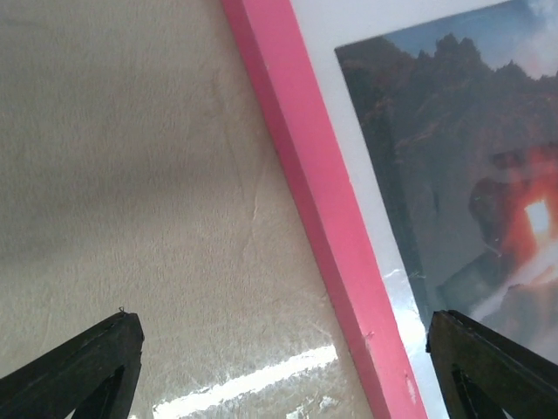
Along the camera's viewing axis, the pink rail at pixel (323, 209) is 156 mm out.
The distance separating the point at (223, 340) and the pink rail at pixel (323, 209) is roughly 73 mm.
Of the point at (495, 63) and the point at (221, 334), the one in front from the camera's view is the point at (221, 334).
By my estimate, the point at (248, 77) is 151 mm from the camera.
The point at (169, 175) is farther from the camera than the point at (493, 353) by 73 mm.
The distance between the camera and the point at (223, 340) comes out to 151 mm.
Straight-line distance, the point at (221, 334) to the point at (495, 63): 236 mm.
